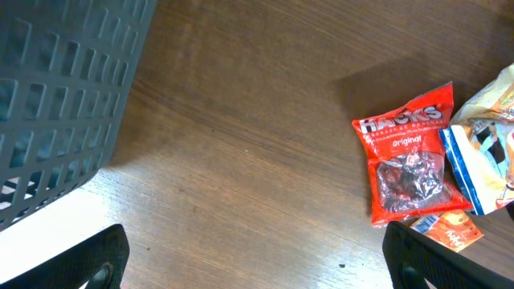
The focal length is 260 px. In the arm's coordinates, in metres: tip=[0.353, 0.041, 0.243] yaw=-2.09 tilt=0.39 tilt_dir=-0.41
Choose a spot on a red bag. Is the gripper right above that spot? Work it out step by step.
Red bag: at (413, 193)
Where the gripper would land: (265, 157)
Offset right in the image ≈ 0.175 m
Offset up in the image ≈ -0.037 m
Image right, in the arm's axes = (cos(yaw), sin(yaw)) = (cos(-2.09), sin(-2.09)) = (-0.496, -0.868)
Image up, in the arm's axes = (-sin(yaw), cos(yaw)) = (0.868, -0.496)
Move = offset right * image right + offset up * image up = 0.175 * (-0.496, -0.868) + (-0.037) * (0.868, -0.496) = (-0.119, -0.134) m
New position = tip + move = (0.353, 0.041) + (-0.119, -0.134) = (0.234, -0.093) m
Distance to move = sqrt((-0.119)^2 + (-0.134)^2) = 0.179 m
Lined up (within 0.02 m)? 0.179 >= 0.02, so no
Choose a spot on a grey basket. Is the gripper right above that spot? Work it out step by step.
Grey basket: at (72, 40)
Where the gripper would land: (265, 157)
Offset right in the image ≈ -0.146 m
Offset up in the image ≈ 0.106 m
Image right, in the arm's axes = (cos(yaw), sin(yaw)) = (cos(-2.09), sin(-2.09)) = (-0.496, -0.868)
Image up, in the arm's axes = (-sin(yaw), cos(yaw)) = (0.868, -0.496)
Move = offset right * image right + offset up * image up = -0.146 * (-0.496, -0.868) + 0.106 * (0.868, -0.496) = (0.164, 0.074) m
New position = tip + move = (0.353, 0.041) + (0.164, 0.074) = (0.517, 0.115) m
Distance to move = sqrt(0.164^2 + 0.074^2) = 0.180 m
Lined up (within 0.02 m)? 0.180 >= 0.02, so no
